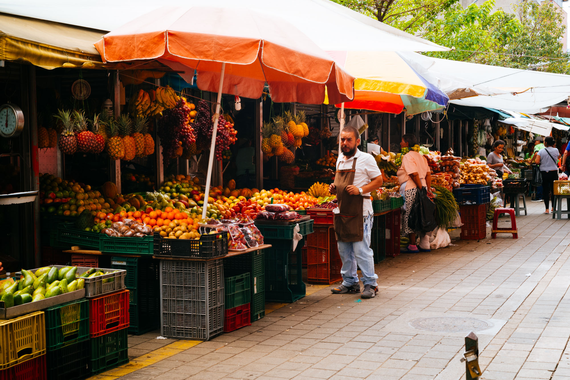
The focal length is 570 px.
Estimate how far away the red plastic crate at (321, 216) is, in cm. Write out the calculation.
Endpoints: (307, 213), (333, 214)
True size ≈ 37.4 cm
Size in the image = √((333 - 307)² + (214 - 213)²) = 26 px
Depth = focal length × true size / size in the image = 570 × 37.4 / 26 = 819.9 cm
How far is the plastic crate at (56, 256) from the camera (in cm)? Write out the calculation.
Endpoints: (41, 256), (71, 255)
True size ≈ 34.5 cm
Size in the image = √((71 - 41)² + (256 - 255)²) = 30 px
Depth = focal length × true size / size in the image = 570 × 34.5 / 30 = 655.5 cm
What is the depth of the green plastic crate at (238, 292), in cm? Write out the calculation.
Endpoints: (235, 270), (235, 307)
True size ≈ 38.4 cm
Size in the image = 307 - 270 = 37 px
Depth = focal length × true size / size in the image = 570 × 38.4 / 37 = 591.6 cm
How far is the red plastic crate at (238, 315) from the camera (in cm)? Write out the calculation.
Endpoints: (249, 303), (223, 331)
True size ≈ 40.9 cm
Size in the image = √((249 - 223)² + (331 - 303)²) = 38 px
Depth = focal length × true size / size in the image = 570 × 40.9 / 38 = 613.5 cm
